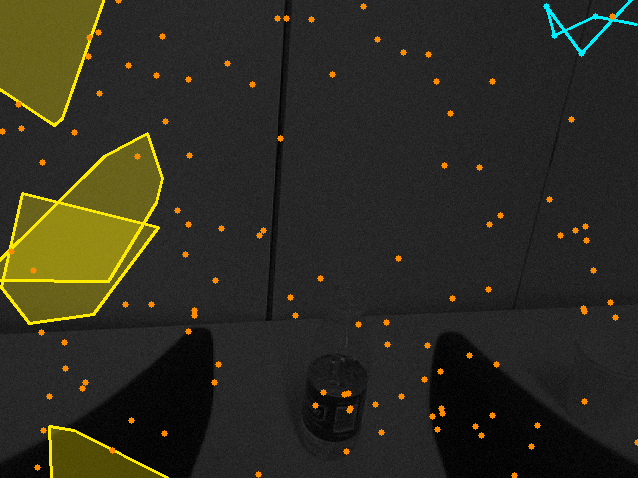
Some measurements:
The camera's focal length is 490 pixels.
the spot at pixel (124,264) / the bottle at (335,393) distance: 33 cm
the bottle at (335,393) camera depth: 44 cm
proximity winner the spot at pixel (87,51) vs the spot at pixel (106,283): the spot at pixel (87,51)
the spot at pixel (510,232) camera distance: 74 cm
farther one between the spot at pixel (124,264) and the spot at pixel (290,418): the spot at pixel (124,264)
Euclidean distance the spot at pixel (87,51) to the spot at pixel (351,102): 30 cm
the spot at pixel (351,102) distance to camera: 60 cm
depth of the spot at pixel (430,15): 58 cm
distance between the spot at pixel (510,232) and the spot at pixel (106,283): 57 cm
